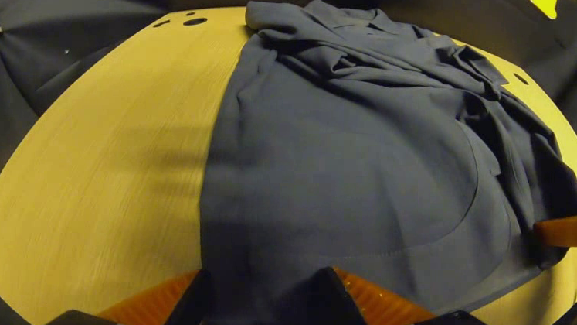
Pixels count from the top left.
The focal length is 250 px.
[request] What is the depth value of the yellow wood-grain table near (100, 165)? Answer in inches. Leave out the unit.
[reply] 6.9
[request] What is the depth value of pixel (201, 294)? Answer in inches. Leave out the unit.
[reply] 4.1
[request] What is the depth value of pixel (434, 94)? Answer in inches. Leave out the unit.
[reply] 9.0
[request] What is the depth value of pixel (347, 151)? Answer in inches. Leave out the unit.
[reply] 7.3
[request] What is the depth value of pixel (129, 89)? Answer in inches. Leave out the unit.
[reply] 10.0
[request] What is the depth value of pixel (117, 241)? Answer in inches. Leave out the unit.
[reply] 5.3
